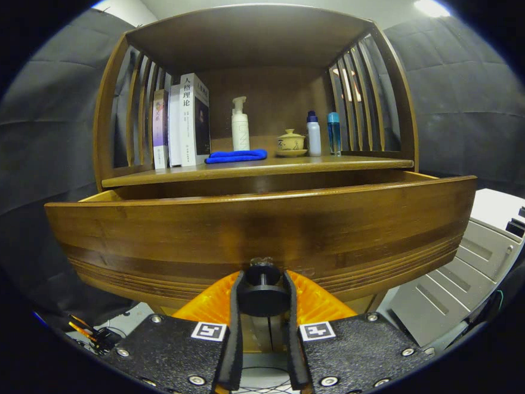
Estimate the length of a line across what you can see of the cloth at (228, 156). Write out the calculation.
True span: about 14.9 cm
Opposite edges: (206, 158), (267, 154)
Span in the image = sqrt((267 - 206)^2 + (158 - 154)^2) = 61 px
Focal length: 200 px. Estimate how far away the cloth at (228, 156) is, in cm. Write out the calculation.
Depth = focal length * true span / span in the image = 200 * 14.9 / 61 = 48.9 cm
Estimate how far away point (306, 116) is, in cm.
58.3
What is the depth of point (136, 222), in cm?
13.6
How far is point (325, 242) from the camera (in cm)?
14.5
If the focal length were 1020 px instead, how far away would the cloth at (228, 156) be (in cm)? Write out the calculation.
Depth = focal length * true span / span in the image = 1020 * 14.9 / 61 = 249.1 cm
